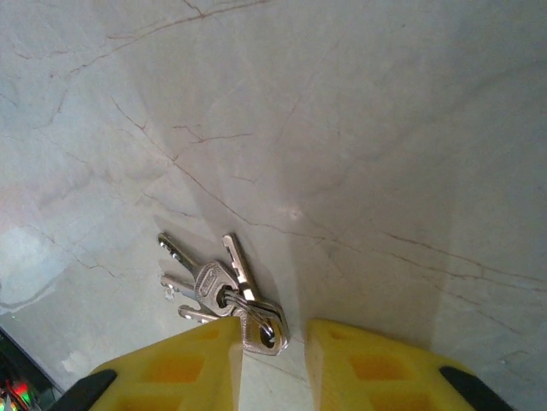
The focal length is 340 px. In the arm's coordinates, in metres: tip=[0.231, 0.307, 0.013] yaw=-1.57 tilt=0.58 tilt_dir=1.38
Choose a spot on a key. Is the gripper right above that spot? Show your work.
Key: pixel (214, 278)
Spot straight below the gripper: (275, 332)
Offset right in the image ≈ -0.022 m
Offset up in the image ≈ 0.010 m
Image right, in the arm's axes = (cos(yaw), sin(yaw)) = (cos(-1.57), sin(-1.57)) = (0.001, -1.000)
Image up, in the arm's axes = (-sin(yaw), cos(yaw)) = (1.000, 0.001)
Move = offset right * image right + offset up * image up = -0.022 * (0.001, -1.000) + 0.010 * (1.000, 0.001) = (0.010, 0.022) m
Target = tip + move = (0.231, 0.307) + (0.010, 0.022) = (0.241, 0.329) m
Distance to move = sqrt(0.010^2 + 0.022^2) = 0.024 m
Lined up (within 0.02 m)? 0.024 >= 0.02, so no
